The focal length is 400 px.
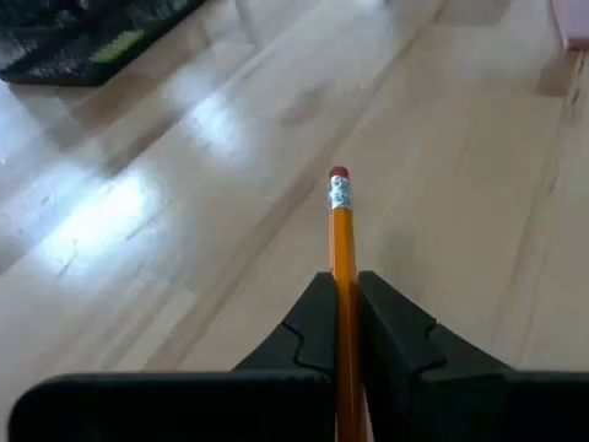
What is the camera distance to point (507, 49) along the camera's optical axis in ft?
0.661

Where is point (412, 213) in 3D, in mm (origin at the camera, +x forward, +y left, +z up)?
(148, -45, 3)

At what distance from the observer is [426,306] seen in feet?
0.402

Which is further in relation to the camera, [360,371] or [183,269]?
[183,269]

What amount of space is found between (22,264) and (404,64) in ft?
0.687

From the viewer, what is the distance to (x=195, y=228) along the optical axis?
0.553ft

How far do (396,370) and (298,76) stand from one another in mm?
199

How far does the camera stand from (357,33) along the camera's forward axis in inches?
9.83

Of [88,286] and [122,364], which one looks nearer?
[122,364]

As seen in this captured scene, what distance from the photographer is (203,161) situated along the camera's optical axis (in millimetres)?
199

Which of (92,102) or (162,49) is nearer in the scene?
(92,102)

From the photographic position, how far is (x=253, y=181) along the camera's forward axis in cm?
18.1

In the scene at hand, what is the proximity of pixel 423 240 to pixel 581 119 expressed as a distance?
90 mm

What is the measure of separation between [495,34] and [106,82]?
0.822ft

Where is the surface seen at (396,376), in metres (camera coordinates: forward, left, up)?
(0.066, -0.017, -0.026)

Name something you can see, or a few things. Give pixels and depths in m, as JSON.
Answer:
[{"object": "orange-yellow pencil", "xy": [342, 240], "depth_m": 0.109}]

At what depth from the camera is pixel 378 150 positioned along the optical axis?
175 mm

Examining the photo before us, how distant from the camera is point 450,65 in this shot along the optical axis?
203 mm
